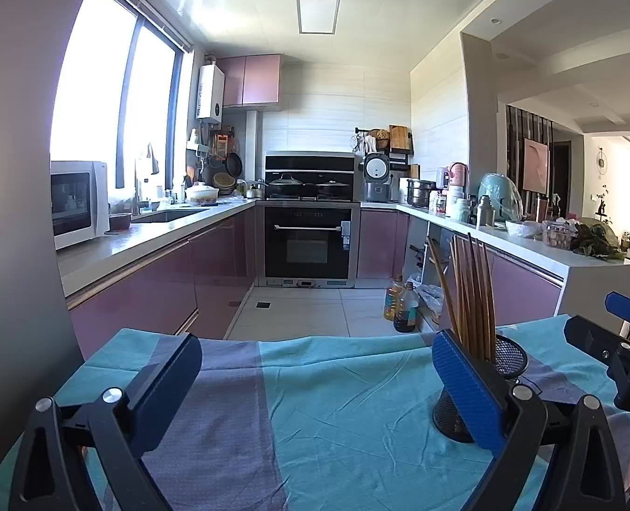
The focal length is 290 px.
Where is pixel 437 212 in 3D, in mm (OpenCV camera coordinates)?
(871, -308, 1902)

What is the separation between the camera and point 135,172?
1379mm

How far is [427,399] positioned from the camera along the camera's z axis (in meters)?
0.31

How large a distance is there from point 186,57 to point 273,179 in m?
1.51

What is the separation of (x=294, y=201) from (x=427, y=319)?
1.46 m

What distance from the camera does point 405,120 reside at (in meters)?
2.76

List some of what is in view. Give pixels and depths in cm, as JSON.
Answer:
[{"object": "holder", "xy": [509, 362], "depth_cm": 23.9}]

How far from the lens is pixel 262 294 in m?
2.42

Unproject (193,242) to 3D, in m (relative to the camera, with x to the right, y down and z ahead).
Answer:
(-0.555, -0.057, 1.227)

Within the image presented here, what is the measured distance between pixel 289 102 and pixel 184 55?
1.22m

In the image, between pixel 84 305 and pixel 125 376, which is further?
pixel 84 305

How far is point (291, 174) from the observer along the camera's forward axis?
2715 millimetres

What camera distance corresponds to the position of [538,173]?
102.56 inches

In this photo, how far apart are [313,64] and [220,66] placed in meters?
0.98

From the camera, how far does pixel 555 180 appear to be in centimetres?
275.0

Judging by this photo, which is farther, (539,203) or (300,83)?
(300,83)

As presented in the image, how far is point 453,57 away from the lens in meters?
1.60

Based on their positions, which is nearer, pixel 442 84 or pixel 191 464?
pixel 191 464
